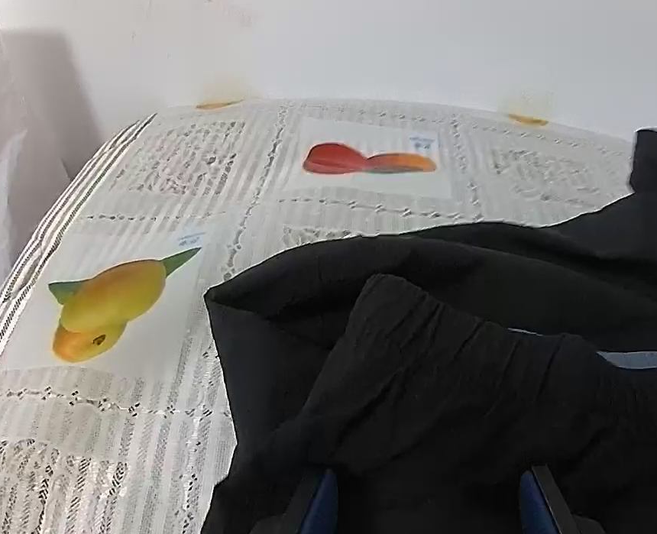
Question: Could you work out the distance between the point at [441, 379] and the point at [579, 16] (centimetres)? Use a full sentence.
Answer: distance from the point at [441, 379] to the point at [579, 16] is roughly 33 centimetres

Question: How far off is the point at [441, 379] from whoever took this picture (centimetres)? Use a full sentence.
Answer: The point at [441, 379] appears at a camera distance of 12 centimetres.

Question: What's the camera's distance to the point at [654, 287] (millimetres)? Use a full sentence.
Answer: In this image, the depth of the point at [654, 287] is roughly 182 millimetres.

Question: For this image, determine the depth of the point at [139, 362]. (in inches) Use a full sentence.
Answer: Looking through the camera, the point at [139, 362] is about 7 inches away.

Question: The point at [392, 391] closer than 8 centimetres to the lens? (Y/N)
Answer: N

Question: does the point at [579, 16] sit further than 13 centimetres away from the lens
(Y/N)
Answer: Y

